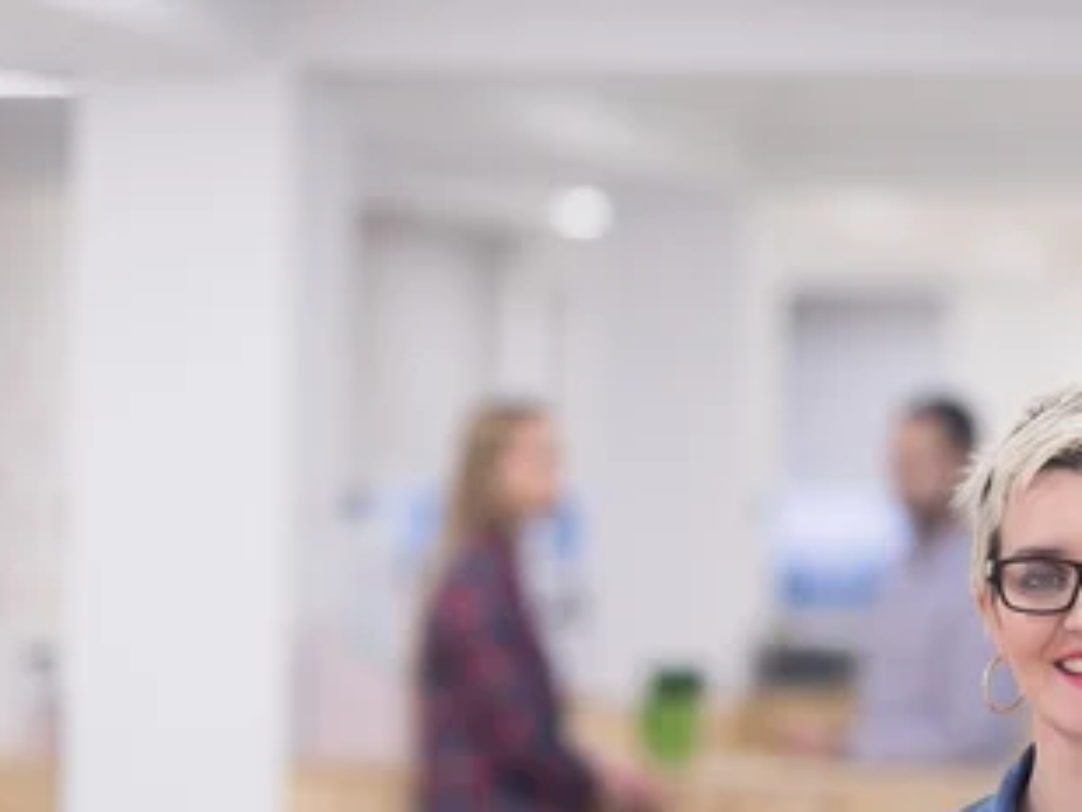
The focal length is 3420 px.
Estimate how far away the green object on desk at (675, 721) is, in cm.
782.8
